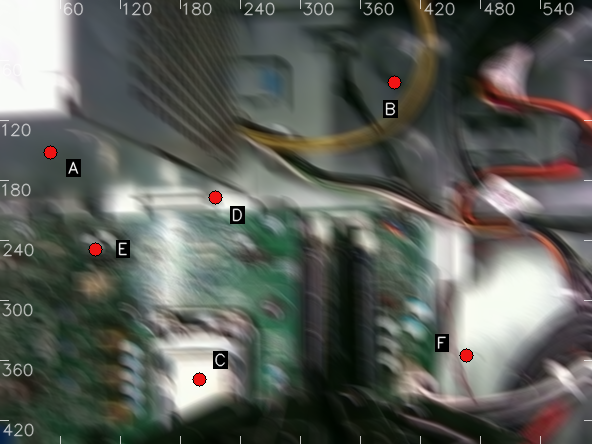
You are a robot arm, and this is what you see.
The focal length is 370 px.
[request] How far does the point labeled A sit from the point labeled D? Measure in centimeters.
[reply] 12.3 cm
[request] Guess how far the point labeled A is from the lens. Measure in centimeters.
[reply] 7.3 cm
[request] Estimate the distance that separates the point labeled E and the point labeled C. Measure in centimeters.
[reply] 8.6 cm
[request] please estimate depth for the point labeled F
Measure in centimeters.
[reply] 20.0 cm
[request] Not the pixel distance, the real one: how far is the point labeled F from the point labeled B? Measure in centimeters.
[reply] 15.4 cm
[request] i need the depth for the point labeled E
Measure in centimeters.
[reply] 19.1 cm
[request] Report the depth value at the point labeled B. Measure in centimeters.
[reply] 19.7 cm
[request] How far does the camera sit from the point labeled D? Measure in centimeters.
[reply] 19.5 cm
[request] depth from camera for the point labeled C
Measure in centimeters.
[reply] 18.4 cm
